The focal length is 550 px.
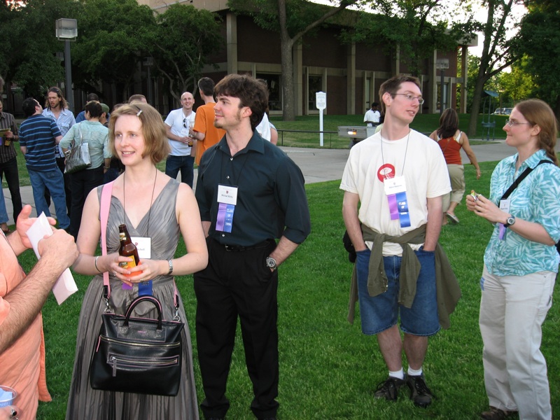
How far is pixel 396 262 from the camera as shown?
3.57 meters

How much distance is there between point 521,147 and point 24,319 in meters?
2.89

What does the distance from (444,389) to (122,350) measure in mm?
2497

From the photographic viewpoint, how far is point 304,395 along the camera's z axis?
3.94m

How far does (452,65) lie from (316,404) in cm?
6190

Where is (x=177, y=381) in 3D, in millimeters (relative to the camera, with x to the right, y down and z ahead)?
(-466, 778, 2521)

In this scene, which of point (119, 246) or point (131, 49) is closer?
point (119, 246)

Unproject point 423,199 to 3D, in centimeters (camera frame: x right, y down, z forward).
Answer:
(91, -7, 354)

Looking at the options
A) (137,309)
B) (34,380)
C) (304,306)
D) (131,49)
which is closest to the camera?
(34,380)

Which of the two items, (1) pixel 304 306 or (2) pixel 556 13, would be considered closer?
(1) pixel 304 306

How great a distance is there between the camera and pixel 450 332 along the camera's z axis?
4.93 m

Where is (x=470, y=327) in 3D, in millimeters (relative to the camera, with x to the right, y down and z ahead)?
(1728, 1072, 5043)

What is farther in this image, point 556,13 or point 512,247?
point 556,13

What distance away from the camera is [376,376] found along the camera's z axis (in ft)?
13.7

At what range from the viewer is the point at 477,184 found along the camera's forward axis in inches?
503

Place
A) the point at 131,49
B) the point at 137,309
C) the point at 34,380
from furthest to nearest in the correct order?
the point at 131,49
the point at 137,309
the point at 34,380

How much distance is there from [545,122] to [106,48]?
39.2 m

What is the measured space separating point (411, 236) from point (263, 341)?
3.76 ft

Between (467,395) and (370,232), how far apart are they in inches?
54.1

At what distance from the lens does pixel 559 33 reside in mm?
27844

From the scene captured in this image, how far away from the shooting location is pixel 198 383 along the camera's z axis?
4.16 m

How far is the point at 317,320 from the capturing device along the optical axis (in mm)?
5254

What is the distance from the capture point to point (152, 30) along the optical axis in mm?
39906
